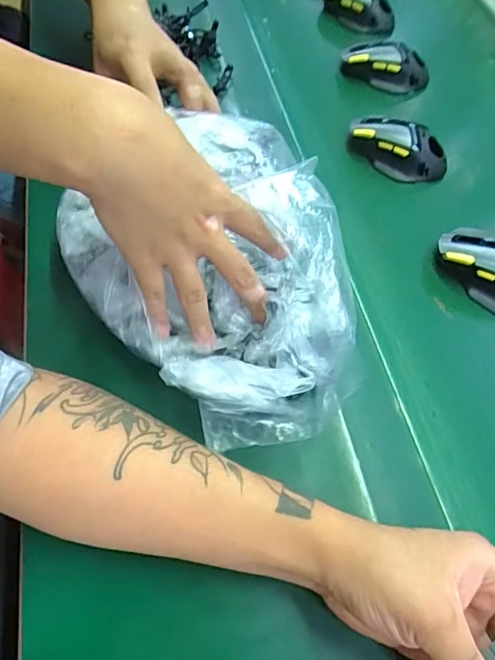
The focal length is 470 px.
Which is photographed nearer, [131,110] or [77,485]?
[131,110]

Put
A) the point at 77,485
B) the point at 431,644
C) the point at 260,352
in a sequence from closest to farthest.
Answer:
1. the point at 431,644
2. the point at 77,485
3. the point at 260,352

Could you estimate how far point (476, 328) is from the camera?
0.430 meters

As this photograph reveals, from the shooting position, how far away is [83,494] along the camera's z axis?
292 millimetres

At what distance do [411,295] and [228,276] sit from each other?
19.8 centimetres

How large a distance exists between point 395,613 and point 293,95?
58.4 centimetres

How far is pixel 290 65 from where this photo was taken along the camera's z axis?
62.5 centimetres

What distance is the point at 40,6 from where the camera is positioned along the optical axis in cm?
74.7

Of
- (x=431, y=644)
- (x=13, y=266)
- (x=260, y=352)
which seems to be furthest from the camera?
(x=13, y=266)

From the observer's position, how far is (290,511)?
29.0 cm

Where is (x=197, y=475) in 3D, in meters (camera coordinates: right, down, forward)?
(-0.032, 0.092, 0.298)

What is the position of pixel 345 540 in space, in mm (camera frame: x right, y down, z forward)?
(57, 122, 273)

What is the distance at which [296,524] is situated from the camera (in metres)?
0.284

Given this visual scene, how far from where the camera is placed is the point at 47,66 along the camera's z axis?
0.254 m

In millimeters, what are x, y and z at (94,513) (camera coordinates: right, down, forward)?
(-97, 116, 298)

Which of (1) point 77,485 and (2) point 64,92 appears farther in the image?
(1) point 77,485

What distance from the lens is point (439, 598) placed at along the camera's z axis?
9.55 inches

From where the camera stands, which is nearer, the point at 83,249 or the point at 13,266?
the point at 83,249

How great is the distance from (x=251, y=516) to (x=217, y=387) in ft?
0.287

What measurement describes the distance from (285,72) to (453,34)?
1.399 ft

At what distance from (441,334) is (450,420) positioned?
0.082 m

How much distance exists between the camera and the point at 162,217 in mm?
294

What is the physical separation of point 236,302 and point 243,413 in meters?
0.095
